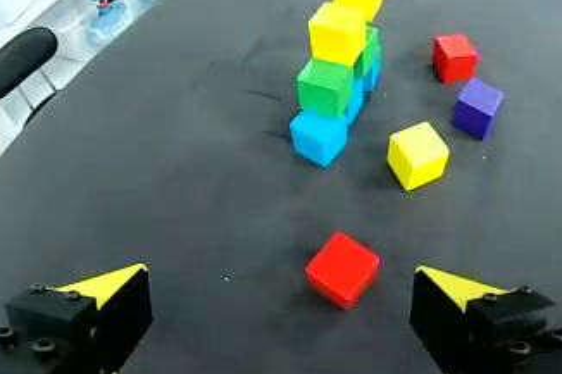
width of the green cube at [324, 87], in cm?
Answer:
~3.6 centimeters
